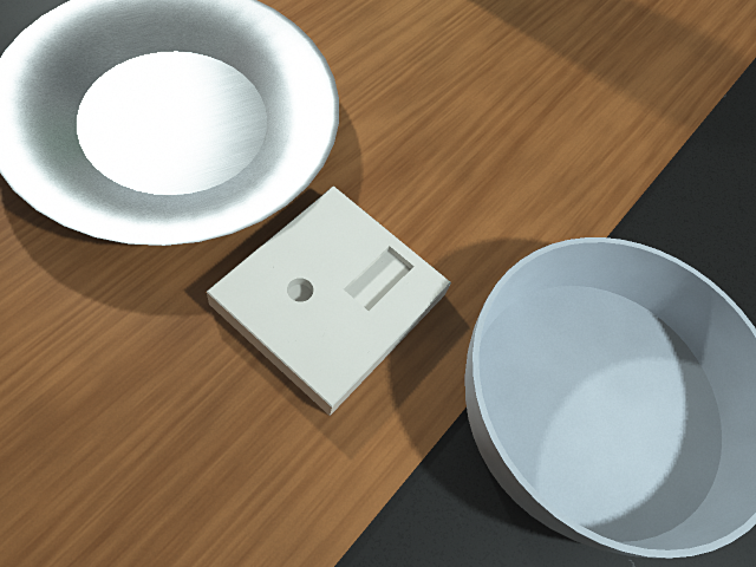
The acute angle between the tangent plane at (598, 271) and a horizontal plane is 78°.
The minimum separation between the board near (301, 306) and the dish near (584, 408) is 2 cm.
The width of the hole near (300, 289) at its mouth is 1 cm.
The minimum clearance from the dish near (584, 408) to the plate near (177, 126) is 9 cm.
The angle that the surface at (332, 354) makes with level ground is 0°.
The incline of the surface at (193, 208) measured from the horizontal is 25°.
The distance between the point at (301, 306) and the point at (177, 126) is 11 cm.
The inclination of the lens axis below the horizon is 62°.
